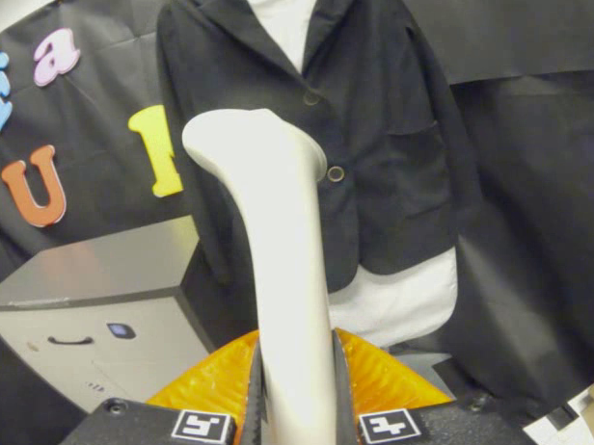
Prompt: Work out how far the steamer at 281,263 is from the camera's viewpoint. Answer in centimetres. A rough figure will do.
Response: 13 centimetres

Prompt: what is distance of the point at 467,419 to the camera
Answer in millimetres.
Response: 58 millimetres

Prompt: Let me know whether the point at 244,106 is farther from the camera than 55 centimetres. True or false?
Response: false

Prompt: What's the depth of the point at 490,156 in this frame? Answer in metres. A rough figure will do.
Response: 0.68 metres

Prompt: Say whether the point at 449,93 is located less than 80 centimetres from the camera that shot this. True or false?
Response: true

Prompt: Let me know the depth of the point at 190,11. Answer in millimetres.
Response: 354 millimetres

